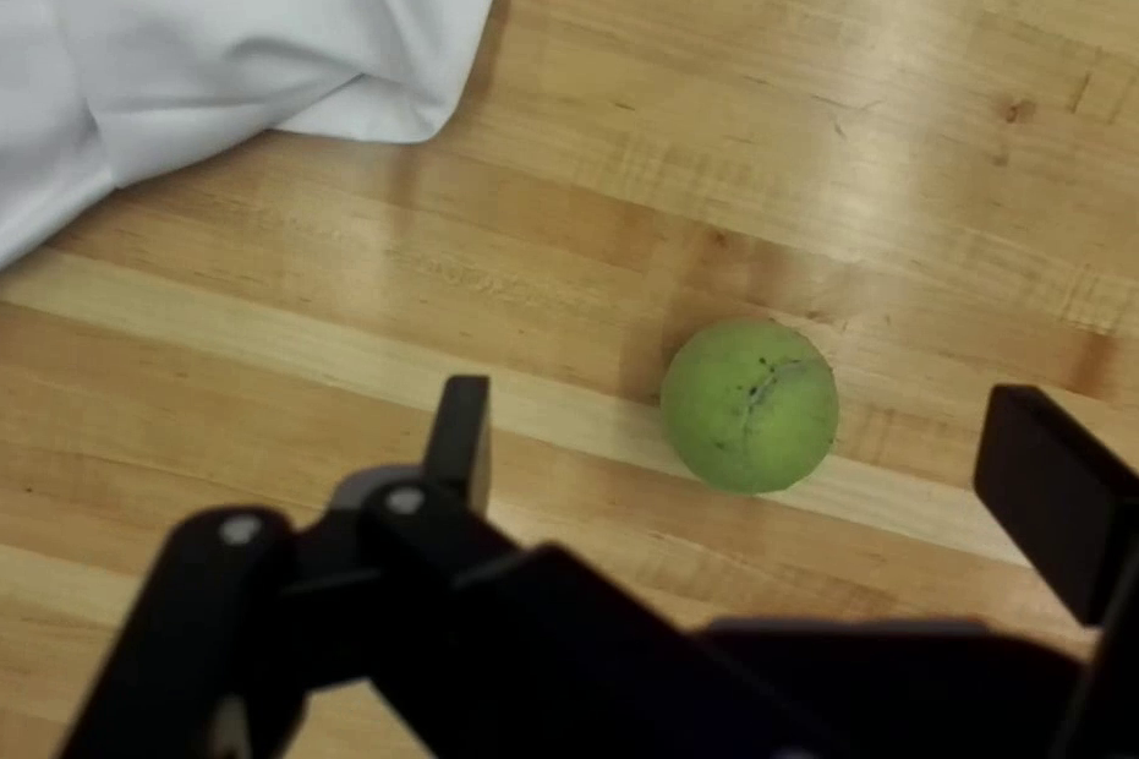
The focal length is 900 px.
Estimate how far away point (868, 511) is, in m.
0.385
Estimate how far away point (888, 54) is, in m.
0.342
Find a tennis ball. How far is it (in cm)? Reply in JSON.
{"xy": [748, 381], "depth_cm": 31.1}
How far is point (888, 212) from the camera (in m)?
0.356
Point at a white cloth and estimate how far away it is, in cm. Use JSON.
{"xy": [127, 20], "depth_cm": 30.0}
